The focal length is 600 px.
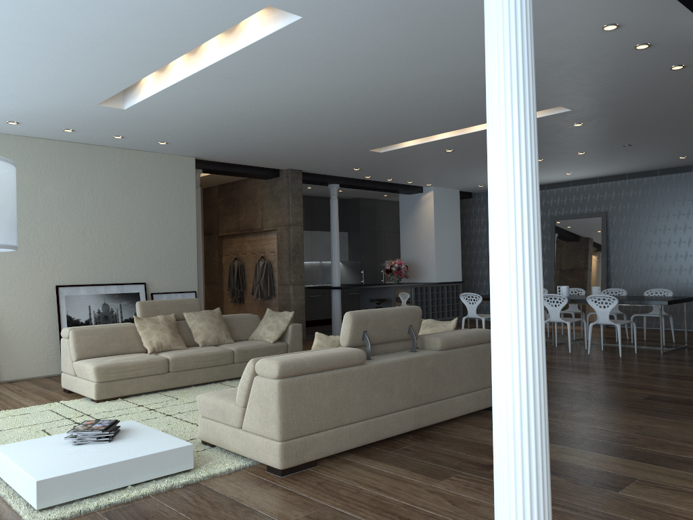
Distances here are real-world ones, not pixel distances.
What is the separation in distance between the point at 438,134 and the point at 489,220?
20.0 feet

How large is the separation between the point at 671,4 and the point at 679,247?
8.07m

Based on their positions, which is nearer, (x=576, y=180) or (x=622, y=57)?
(x=622, y=57)

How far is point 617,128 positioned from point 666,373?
10.4ft

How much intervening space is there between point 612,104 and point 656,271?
5817mm

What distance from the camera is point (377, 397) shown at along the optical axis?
4.17m

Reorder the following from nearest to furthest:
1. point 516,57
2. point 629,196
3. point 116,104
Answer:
point 516,57 → point 116,104 → point 629,196

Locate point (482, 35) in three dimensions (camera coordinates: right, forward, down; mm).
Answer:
(1036, 4560, -1705)

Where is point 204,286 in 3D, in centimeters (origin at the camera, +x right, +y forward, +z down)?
(-291, 1233, 55)

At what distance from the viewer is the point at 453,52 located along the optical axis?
4.90m

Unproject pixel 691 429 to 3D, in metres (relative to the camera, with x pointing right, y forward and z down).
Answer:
(2.55, 4.44, 1.26)

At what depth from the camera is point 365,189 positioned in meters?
12.4

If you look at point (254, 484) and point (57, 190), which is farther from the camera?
point (57, 190)

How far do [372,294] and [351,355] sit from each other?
27.3ft

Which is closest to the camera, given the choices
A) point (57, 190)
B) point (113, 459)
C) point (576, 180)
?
point (113, 459)

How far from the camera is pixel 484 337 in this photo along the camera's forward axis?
507cm

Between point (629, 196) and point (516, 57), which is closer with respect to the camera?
point (516, 57)

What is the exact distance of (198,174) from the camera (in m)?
9.53

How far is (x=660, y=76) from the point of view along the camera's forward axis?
5.67 metres

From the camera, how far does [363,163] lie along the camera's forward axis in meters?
9.90

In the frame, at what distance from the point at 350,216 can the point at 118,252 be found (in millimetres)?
7369

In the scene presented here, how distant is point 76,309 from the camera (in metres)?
7.71

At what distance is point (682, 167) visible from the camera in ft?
35.9
